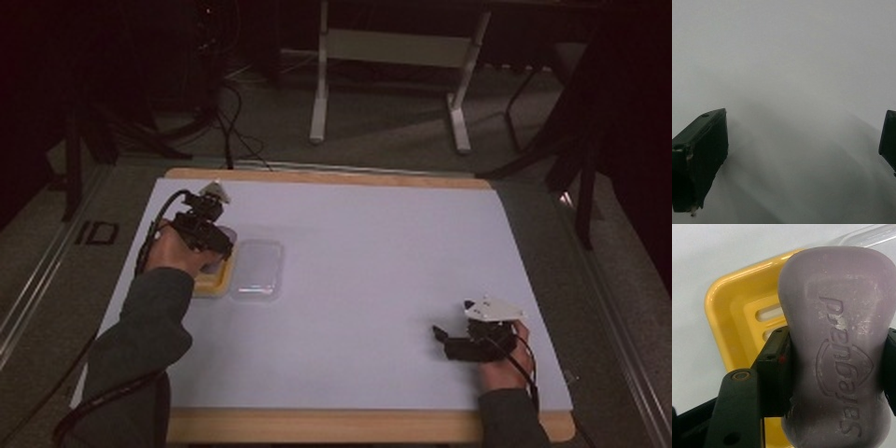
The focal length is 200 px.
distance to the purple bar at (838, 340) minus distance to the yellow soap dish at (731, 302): -85 millimeters
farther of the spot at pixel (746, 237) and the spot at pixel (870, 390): The spot at pixel (746, 237)
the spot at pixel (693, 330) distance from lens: 188 millimeters
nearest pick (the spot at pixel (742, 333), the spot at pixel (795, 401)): The spot at pixel (795, 401)
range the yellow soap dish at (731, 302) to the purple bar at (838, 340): 107 millimeters
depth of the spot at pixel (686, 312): 188 millimeters
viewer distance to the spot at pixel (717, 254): 180 millimeters
